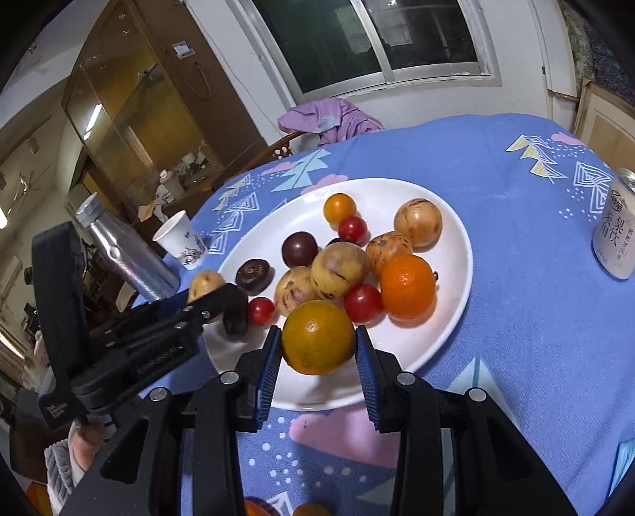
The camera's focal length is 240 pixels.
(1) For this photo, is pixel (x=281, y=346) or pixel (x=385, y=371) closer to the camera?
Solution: pixel (x=385, y=371)
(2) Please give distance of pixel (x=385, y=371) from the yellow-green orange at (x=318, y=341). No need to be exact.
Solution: 34 mm
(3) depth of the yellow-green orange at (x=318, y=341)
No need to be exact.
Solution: 105 mm
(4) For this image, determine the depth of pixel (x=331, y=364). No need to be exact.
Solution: 107 mm
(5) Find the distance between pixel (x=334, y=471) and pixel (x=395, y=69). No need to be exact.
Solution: 1472 mm
